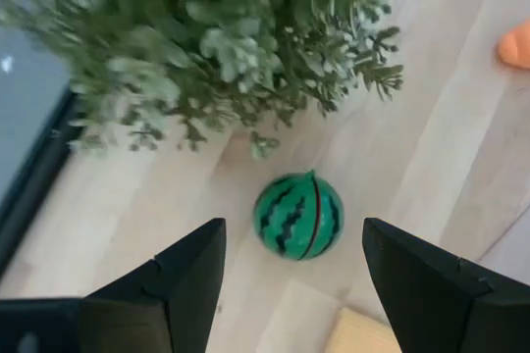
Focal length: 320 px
- Wrist-cam up/down from the gripper's centerline toward the bushy potted plant: Up
- fingers to the bushy potted plant forward along the gripper's pointing direction: 3 cm
- end effector to the round green toy watermelon axial: 8 cm
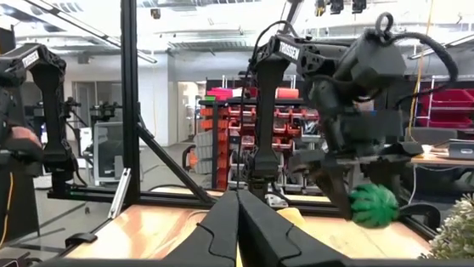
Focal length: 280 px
- Wrist-cam up/down from the gripper's centerline toward the green ball: Down
- fingers to the green ball forward along the gripper's pointing direction: 21 cm
